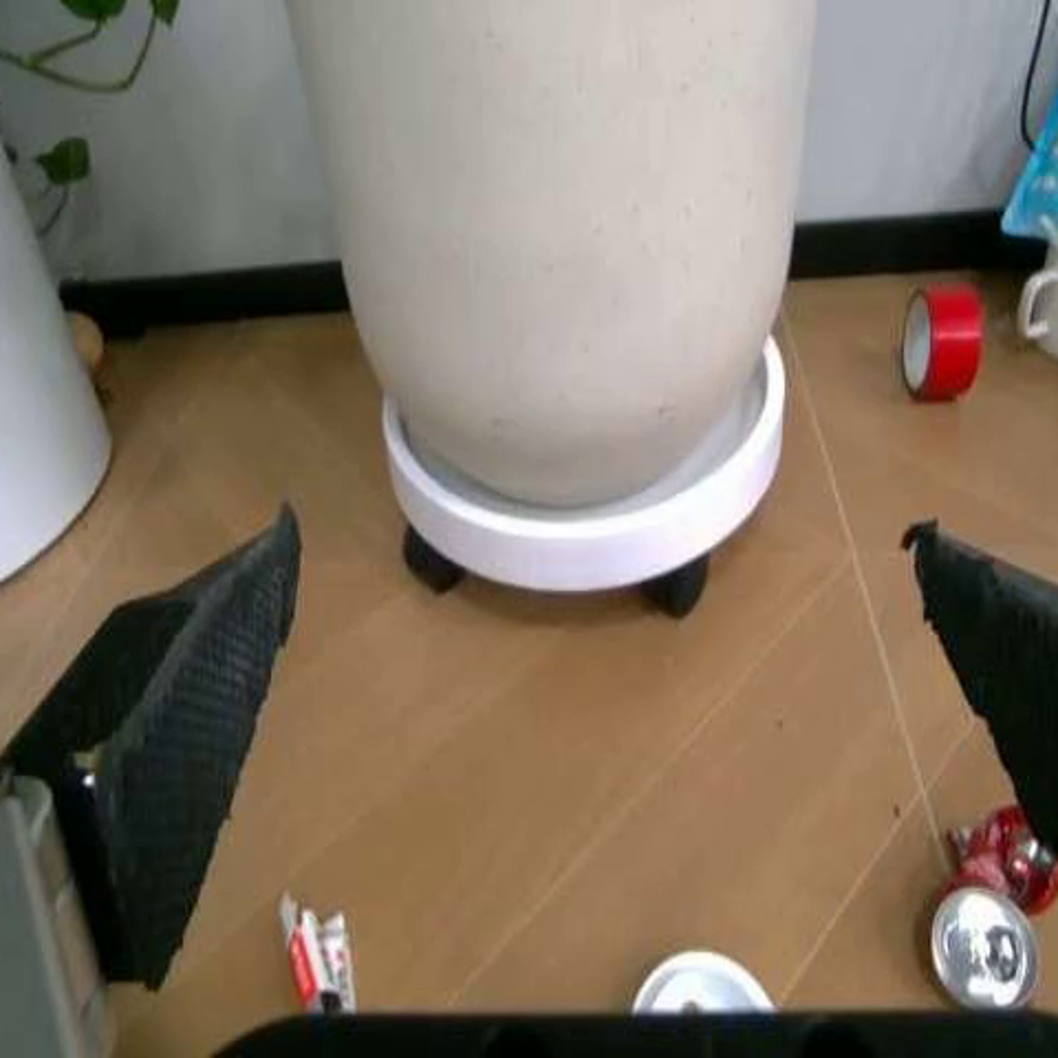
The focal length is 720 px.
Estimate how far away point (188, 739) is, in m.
0.086
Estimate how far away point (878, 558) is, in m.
0.667
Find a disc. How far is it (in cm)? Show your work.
Position in the image: (702, 984)
Edges: (644, 981), (759, 981)
Size in the image = 759 - 644 = 115 px
Real size ≈ 7.2 cm
Depth = focal length * real size / size in the image = 720 * 7.2 / 115 = 45.1 cm
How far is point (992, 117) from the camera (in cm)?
88.6
